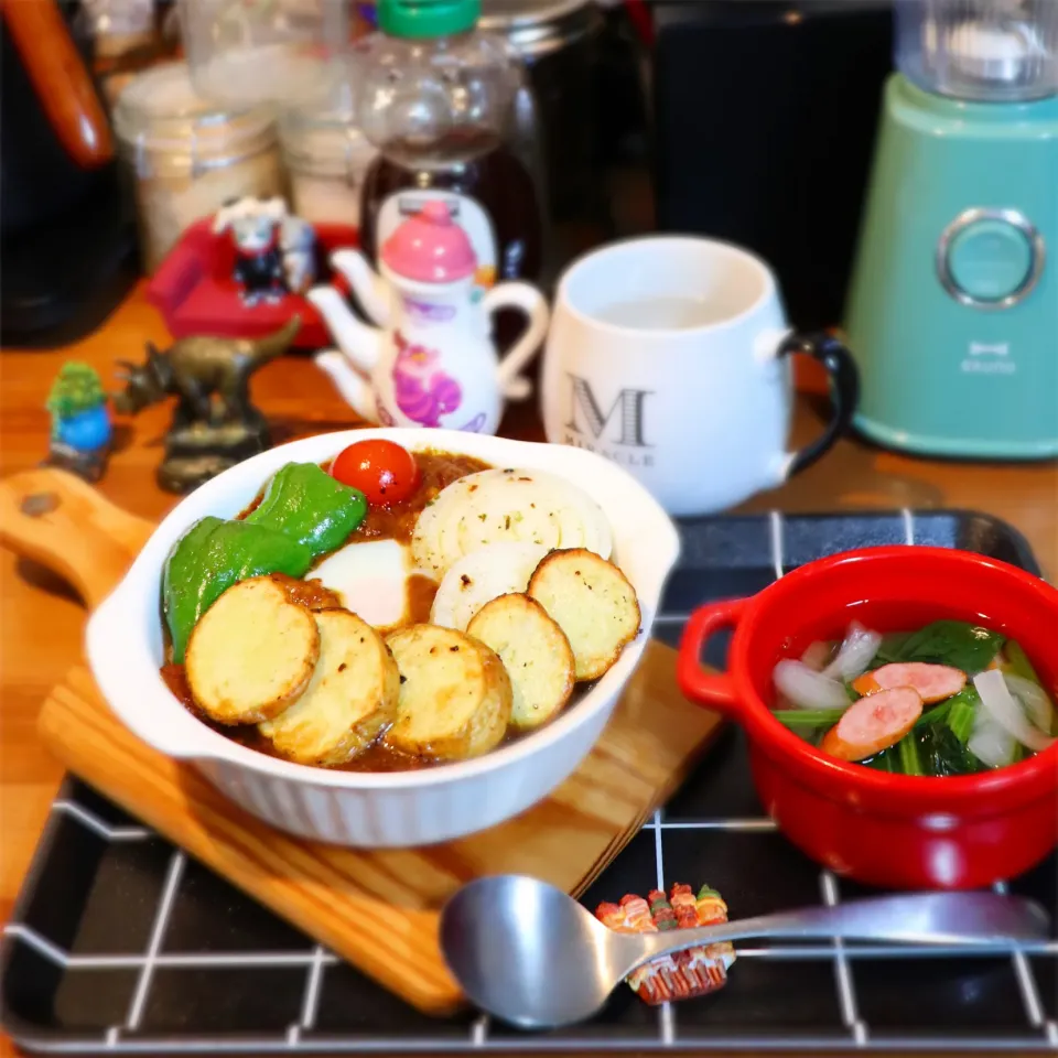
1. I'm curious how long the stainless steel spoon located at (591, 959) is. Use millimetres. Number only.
184
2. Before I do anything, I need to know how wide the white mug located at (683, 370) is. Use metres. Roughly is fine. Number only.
0.12
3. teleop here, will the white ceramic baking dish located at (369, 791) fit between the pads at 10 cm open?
no
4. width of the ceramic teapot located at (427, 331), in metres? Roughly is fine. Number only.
0.09
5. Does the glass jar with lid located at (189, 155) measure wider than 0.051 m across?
yes
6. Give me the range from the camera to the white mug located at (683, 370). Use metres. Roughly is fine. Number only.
0.72
